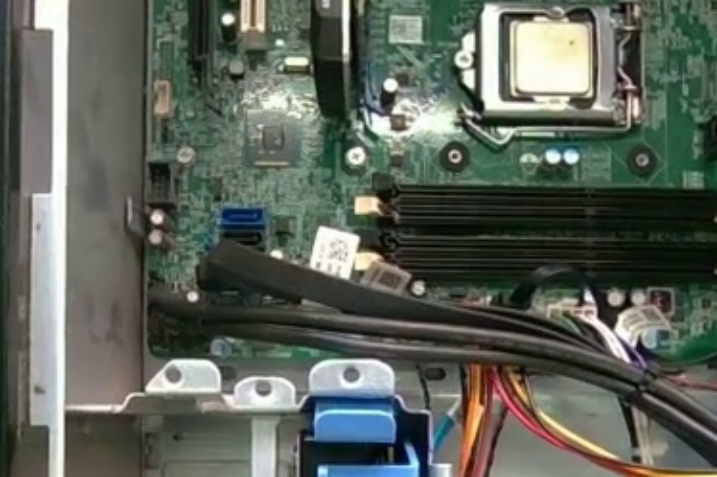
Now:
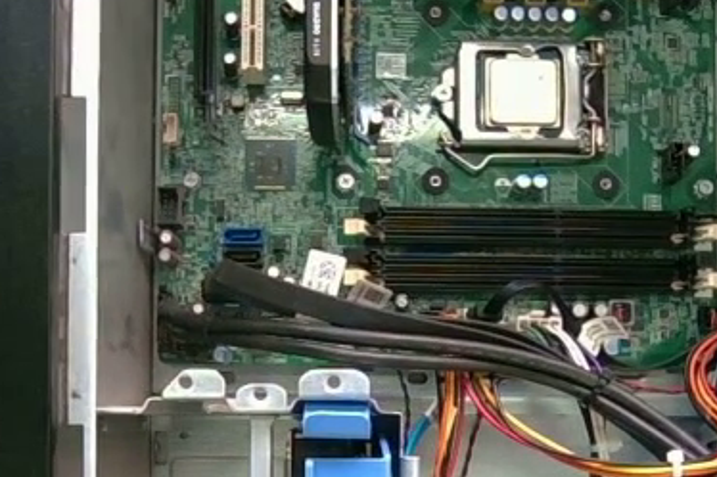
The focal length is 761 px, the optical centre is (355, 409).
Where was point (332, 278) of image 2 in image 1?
[344, 260]
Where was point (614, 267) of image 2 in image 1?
[651, 251]
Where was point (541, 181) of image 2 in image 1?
[572, 156]
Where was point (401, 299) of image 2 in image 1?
[418, 286]
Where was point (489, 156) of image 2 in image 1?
[514, 129]
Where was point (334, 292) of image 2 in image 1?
[346, 275]
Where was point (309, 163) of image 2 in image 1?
[316, 137]
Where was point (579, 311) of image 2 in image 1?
[615, 299]
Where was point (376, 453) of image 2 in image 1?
[401, 458]
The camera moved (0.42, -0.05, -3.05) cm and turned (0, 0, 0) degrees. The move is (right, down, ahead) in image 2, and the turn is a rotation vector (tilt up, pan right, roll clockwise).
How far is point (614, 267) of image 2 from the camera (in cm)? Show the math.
Match in image 1: (651, 251)
Lens distortion: small
With the camera's turn undone = (651, 251) rotated by (0, 0, 0) degrees = (651, 251)
Parallax in x = 651 − 614 = 37 px
Pixels from centre = 651 − 355 = 296 px
Depth = (focal length × move right − pixels from centre × move ahead) / parallax = (761 × 0.42 − 296 × (-3.05)) / 37 = (319.62 − (-902.8)) / 37 = 1222.42 / 37 = 33.0 cm
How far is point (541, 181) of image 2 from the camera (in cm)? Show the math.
Match in image 1: (572, 156)
Lens distortion: small
With the camera's turn undone = (572, 156) rotated by (0, 0, 0) degrees = (572, 156)
Parallax in x = 572 − 541 = 31 px
Pixels from centre = 572 − 355 = 217 px
Depth = (focal length × move right − pixels from centre × move ahead) / parallax = (761 × 0.42 − 217 × (-3.05)) / 31 = (319.62 − (-661.85)) / 31 = 981.47 / 31 = 31.7 cm
